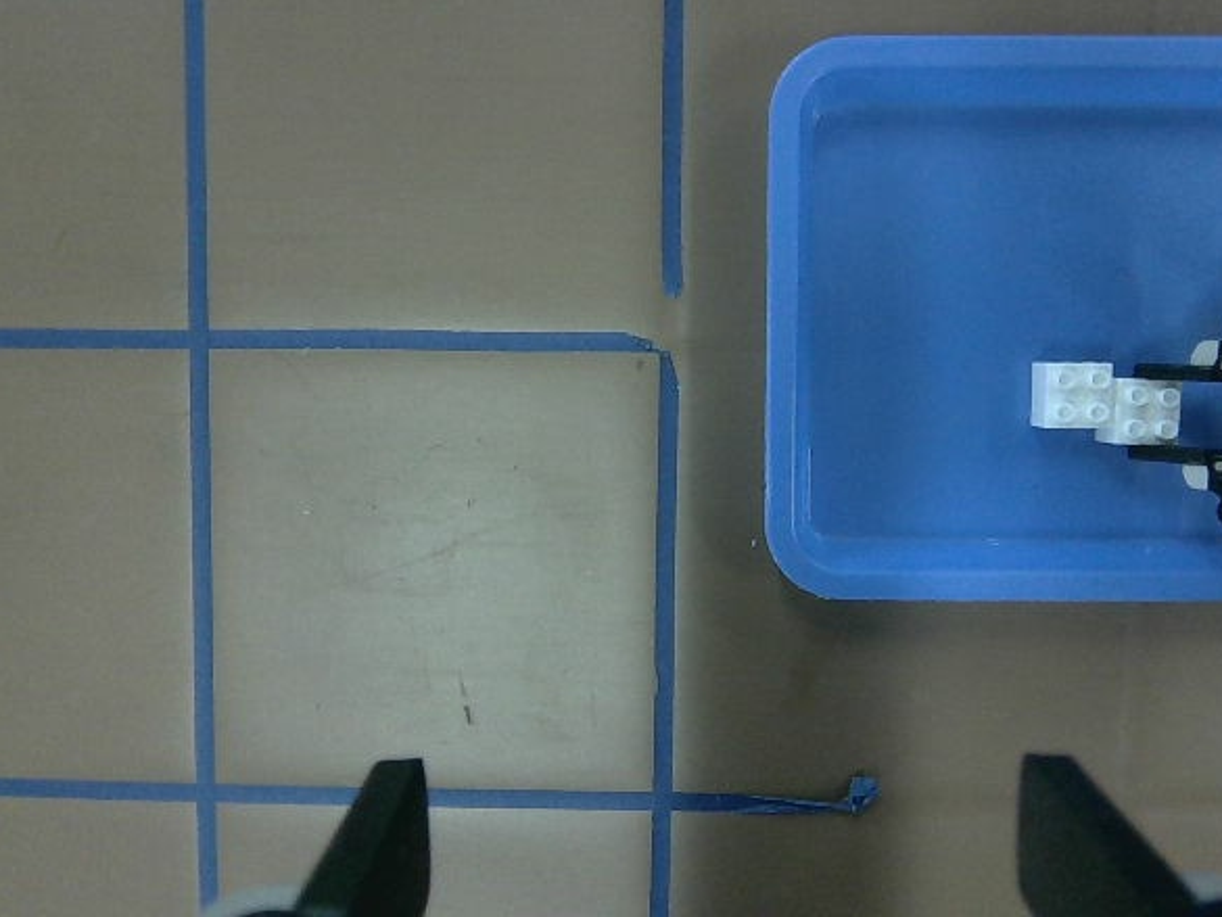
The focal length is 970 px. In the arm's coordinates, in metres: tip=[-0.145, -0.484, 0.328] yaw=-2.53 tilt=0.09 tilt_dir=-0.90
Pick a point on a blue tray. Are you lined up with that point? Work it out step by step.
Blue tray: pixel (993, 205)
Spot straight below the gripper: (687, 514)
Error right in the picture ≈ 0.156 m
Error up in the picture ≈ 0.153 m
Picture right, in the arm's axes = (cos(yaw), sin(yaw)) = (cos(-2.53), sin(-2.53)) = (-0.819, -0.574)
Picture up, in the arm's axes = (-sin(yaw), cos(yaw)) = (0.574, -0.819)
Move = error right × picture right + error up × picture up = 0.156 × (-0.819, -0.574) + 0.153 × (0.574, -0.819) = (-0.040, -0.215) m
Target = tip + move = (-0.145, -0.484) + (-0.040, -0.215) = (-0.185, -0.699) m
Distance to move = √((-0.040)² + (-0.215)²) = 0.219 m
Lined up (within 0.02 m)? 0.219 ≥ 0.02, so no
